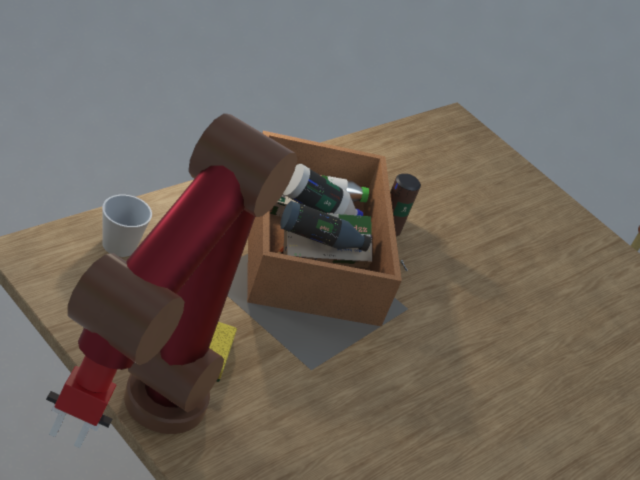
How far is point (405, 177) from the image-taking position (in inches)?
94.09

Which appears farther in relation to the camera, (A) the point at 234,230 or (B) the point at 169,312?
(A) the point at 234,230

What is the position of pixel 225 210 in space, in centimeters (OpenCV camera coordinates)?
(-12.8, -4.0, 160.4)

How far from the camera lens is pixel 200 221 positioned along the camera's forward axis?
158.4 cm

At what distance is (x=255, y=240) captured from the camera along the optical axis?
2225mm

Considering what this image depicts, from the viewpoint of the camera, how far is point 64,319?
2.026 m

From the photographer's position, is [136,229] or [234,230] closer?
[234,230]

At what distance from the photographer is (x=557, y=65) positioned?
5.195 metres

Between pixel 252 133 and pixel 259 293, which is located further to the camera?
pixel 259 293

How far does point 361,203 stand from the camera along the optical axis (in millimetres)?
2505

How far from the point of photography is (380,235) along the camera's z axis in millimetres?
2323

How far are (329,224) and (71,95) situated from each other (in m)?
2.068

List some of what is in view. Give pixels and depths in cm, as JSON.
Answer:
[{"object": "can", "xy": [403, 198], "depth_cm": 238.2}, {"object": "bottle", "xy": [319, 193], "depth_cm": 229.8}]

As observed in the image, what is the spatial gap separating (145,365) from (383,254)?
600 millimetres

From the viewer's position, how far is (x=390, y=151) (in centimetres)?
269.0

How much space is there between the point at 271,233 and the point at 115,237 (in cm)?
34.2

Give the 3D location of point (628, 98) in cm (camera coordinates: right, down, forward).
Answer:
(133.8, -61.4, 514.9)

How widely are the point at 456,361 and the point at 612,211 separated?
2.390 metres
